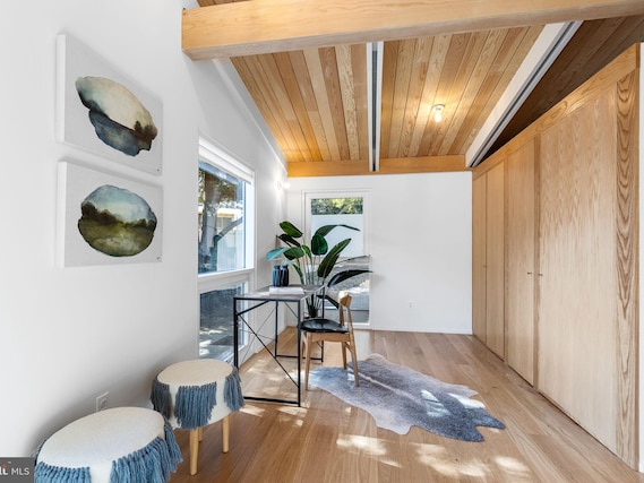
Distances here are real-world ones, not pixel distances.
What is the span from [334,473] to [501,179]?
122 inches

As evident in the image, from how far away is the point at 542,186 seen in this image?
2.49 metres

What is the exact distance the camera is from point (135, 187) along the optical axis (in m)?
1.62

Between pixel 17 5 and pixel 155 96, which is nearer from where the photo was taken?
pixel 17 5

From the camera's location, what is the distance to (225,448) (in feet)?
5.80

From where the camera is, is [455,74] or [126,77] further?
[455,74]

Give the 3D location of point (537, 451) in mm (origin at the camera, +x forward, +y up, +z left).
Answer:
(1820, -1243, -1268)

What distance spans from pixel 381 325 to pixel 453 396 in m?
1.96

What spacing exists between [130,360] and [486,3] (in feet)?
9.10

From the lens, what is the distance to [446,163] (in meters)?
4.28

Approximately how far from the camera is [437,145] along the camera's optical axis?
406 centimetres

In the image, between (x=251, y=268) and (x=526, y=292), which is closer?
(x=526, y=292)

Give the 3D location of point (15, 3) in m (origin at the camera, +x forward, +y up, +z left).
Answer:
(1.11, 0.88, 1.14)

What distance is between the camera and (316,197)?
462 cm

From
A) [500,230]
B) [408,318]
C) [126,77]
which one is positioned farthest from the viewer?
[408,318]

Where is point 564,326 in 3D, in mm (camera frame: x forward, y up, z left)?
(2230, -613, -1748)

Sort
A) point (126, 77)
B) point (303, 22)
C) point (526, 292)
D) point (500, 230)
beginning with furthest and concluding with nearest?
point (500, 230)
point (526, 292)
point (303, 22)
point (126, 77)

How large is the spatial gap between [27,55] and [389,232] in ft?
12.9

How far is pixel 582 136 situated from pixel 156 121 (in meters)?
2.71

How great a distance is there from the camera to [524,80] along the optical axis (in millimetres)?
2565

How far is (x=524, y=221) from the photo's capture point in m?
2.77

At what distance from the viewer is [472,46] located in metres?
2.44

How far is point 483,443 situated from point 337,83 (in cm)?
305
